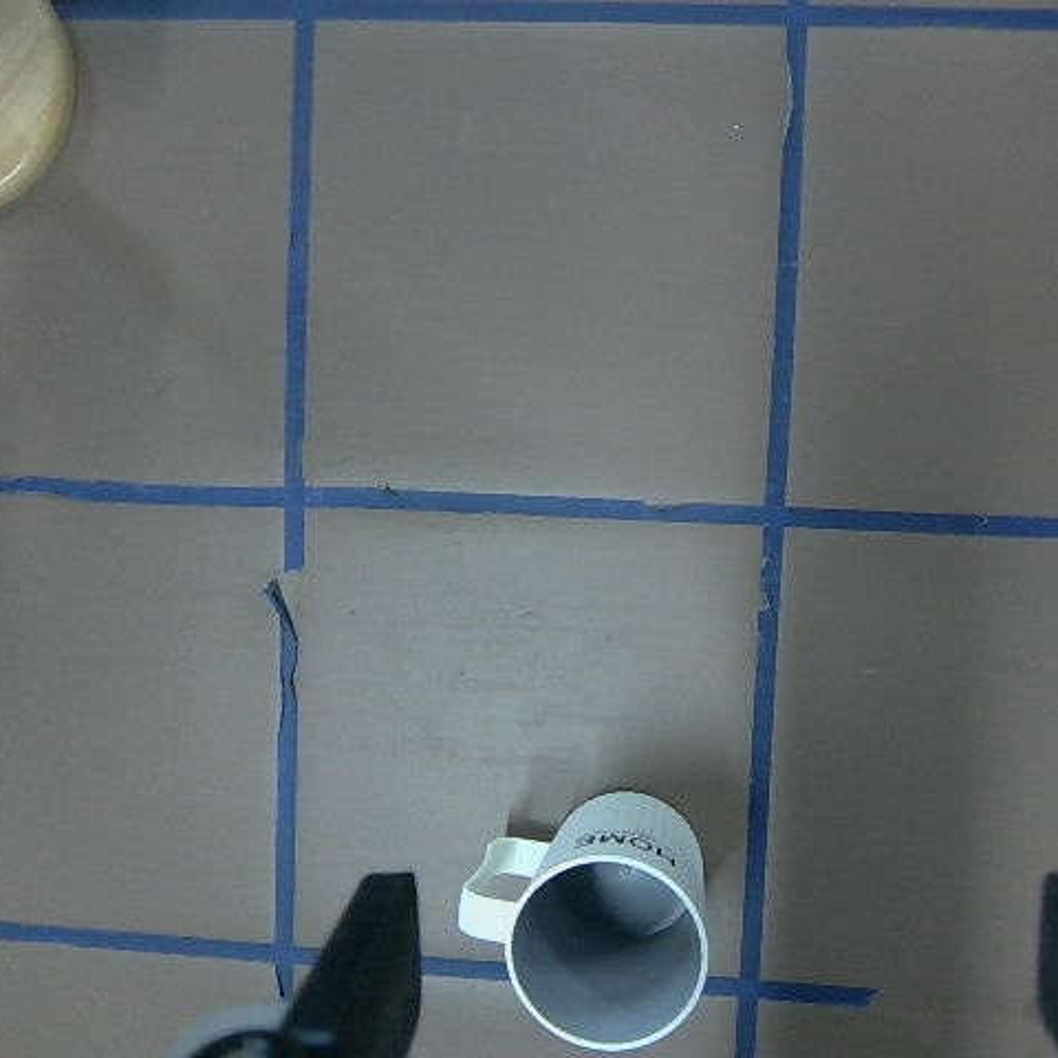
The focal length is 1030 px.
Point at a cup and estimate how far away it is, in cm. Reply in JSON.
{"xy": [605, 942], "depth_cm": 48.9}
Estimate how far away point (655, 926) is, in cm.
50.2
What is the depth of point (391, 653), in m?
0.512
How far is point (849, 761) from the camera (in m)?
0.505
